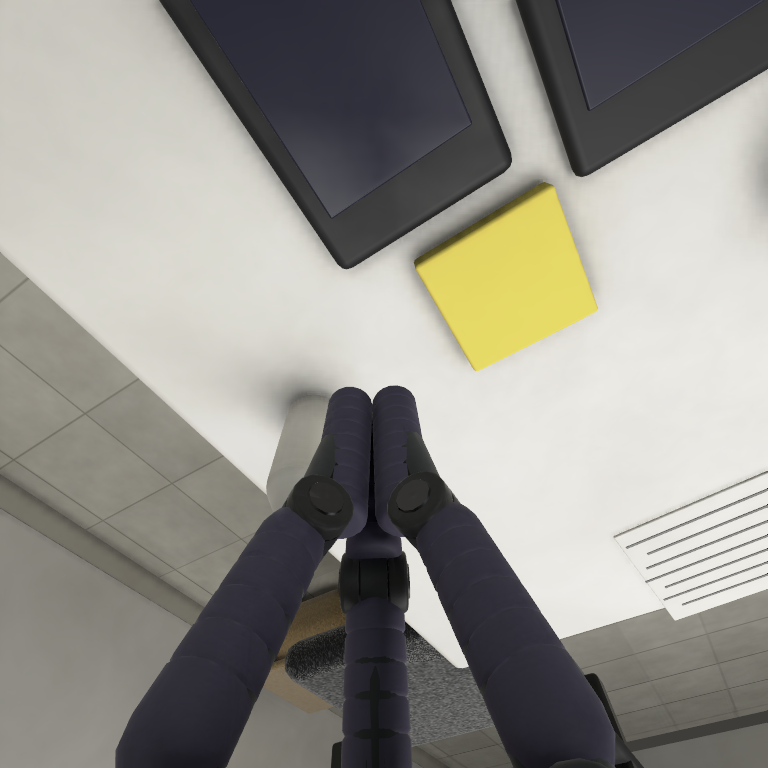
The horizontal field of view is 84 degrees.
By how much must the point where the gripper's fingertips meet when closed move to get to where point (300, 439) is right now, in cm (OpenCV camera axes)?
(-5.8, 2.6, 18.1)

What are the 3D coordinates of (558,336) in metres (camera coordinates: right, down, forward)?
(0.139, -0.038, 0.337)

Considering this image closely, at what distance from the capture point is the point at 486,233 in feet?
0.91

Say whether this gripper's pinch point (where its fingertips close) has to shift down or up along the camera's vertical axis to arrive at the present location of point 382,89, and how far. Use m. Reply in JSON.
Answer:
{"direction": "up", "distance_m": 0.177}

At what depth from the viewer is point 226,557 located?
1.67m

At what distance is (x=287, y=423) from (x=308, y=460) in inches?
2.21

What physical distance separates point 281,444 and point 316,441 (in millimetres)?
28

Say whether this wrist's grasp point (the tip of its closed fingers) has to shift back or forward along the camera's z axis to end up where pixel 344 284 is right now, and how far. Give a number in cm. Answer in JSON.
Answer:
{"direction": "forward", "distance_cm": 18.2}

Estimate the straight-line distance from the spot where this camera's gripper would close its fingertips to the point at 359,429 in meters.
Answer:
0.01

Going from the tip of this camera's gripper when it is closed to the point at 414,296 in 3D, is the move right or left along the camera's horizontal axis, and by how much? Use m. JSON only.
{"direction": "right", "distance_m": 0.026}

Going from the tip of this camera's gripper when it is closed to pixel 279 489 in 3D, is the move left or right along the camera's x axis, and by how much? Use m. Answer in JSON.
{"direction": "left", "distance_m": 0.066}

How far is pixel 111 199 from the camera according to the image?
0.911ft

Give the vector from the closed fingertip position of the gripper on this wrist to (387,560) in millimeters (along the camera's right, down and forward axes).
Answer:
(4, 28, -27)

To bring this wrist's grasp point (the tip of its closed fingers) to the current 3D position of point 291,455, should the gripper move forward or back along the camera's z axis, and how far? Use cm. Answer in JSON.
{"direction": "forward", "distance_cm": 16.8}

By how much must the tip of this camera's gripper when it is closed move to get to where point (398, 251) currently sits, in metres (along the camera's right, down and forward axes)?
(0.014, -0.108, 0.170)

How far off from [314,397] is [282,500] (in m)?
0.10

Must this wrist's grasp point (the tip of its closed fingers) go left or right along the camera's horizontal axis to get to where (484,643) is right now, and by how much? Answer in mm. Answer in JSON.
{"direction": "right", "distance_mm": 18}

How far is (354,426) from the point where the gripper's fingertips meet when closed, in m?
0.02

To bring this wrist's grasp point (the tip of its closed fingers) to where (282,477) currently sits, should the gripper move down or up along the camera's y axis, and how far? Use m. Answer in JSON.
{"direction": "down", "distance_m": 0.048}

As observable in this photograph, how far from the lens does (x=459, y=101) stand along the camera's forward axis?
237 mm
